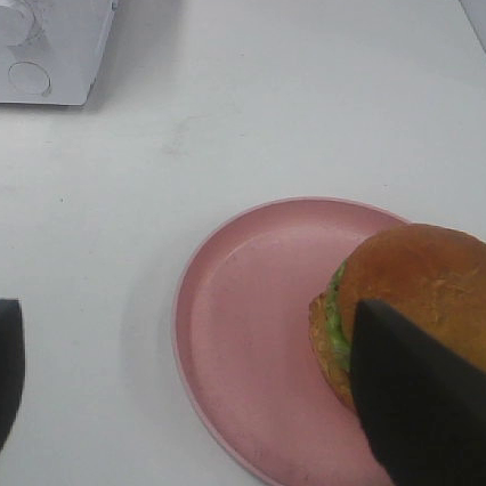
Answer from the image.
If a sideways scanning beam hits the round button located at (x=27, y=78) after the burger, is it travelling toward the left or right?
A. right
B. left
B
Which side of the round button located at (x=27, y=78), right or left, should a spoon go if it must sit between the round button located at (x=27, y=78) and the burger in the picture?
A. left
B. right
B
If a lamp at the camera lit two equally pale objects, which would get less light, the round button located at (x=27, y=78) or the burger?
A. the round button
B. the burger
A
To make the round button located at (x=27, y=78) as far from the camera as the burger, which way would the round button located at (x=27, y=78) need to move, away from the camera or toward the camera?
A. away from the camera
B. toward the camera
B
